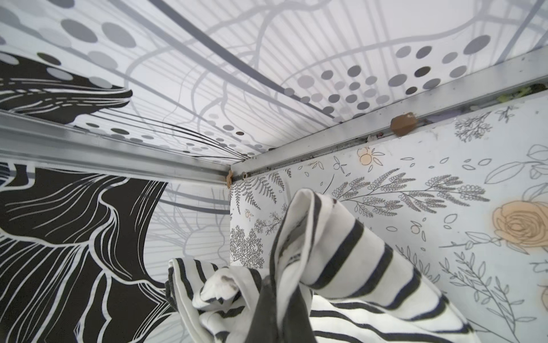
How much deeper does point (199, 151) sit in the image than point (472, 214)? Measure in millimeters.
106 millimetres.
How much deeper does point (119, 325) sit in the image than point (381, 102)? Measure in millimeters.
58 millimetres.
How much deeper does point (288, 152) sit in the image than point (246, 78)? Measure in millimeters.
98 millimetres.
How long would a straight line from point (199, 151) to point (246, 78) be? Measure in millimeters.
131 millimetres.
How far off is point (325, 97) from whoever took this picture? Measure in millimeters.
152 millimetres.
